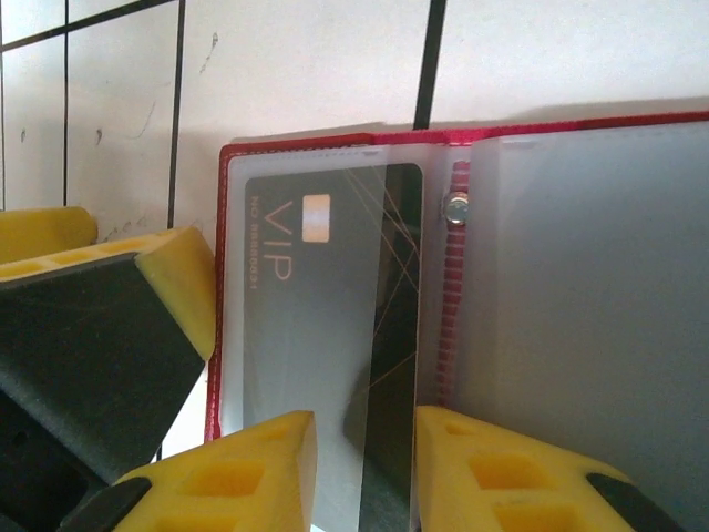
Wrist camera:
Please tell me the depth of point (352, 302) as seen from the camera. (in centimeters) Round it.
10
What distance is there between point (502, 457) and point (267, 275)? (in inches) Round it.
3
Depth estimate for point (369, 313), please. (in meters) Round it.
0.10
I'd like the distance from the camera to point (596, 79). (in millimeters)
75
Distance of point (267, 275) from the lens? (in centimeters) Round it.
12
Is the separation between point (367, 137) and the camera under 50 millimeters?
no
